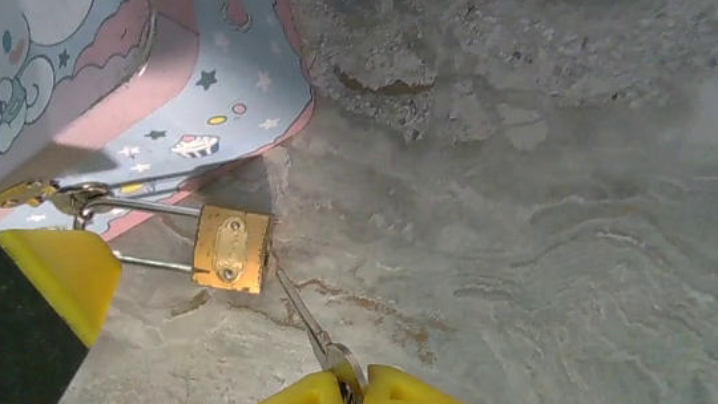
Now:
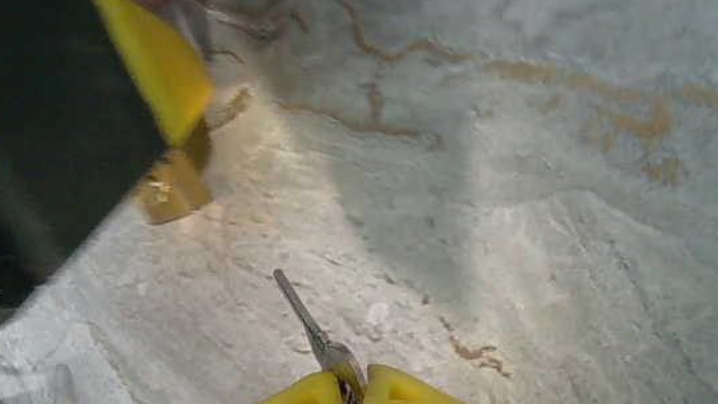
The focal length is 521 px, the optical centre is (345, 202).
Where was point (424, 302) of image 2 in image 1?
out of view
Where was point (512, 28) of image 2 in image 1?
[360, 280]
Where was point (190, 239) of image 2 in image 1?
[158, 390]
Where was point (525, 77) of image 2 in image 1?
[367, 306]
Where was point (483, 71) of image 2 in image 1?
[347, 300]
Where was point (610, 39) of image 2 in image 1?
[403, 293]
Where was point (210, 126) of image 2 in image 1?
[178, 312]
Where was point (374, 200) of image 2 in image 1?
[290, 366]
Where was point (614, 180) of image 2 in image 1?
[409, 360]
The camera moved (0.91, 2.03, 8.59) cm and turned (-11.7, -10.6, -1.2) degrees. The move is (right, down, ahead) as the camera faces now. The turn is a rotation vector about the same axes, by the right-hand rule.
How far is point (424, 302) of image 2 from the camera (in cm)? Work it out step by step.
Match in image 1: out of view, so can't triangulate
Depth ≈ 10.3 cm
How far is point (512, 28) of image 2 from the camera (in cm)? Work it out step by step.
Match in image 1: (360, 280)
Lens distortion: small
With the camera's turn undone = (360, 280) rotated by (11.7, 10.6, 1.2) degrees = (457, 175)
Shift in y = 175 - 28 = 147 px
Pixels from centre = 175 - 202 = -27 px
Depth = (focal length * move down - pixels from centre * move ahead) / shift = (521 * 2.03 - (-27) * 8.59) / 147 = (1057.63 - (-231.93)) / 147 = 1289.56 / 147 = 8.8 cm
